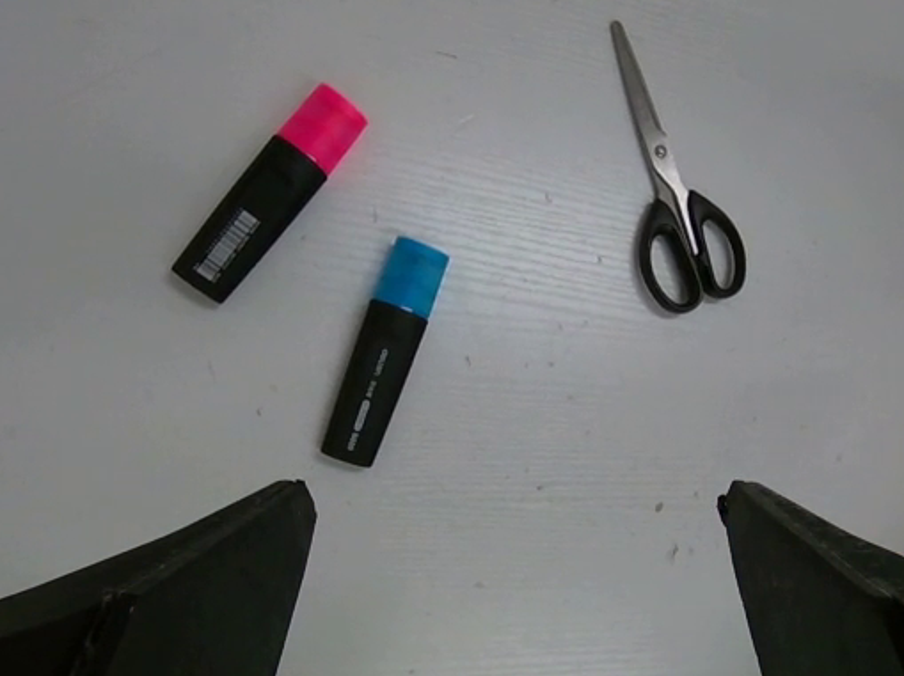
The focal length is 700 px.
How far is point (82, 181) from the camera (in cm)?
27.8
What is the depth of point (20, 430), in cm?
27.1
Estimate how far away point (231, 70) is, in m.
0.297
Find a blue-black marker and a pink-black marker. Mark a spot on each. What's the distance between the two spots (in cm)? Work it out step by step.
Blue-black marker: at (391, 330), depth ≈ 30.9 cm
Pink-black marker: at (313, 142), depth ≈ 29.5 cm
Offset across the image ≈ 8.5 cm
Depth offset = 30.9 − 29.5 = 1.4 cm
Straight-line distance = √(offset across the image² + depth offset²) = √(8.5² + 1.4²) = 8.6 cm
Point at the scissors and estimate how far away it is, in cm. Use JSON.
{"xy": [679, 215], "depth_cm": 37.4}
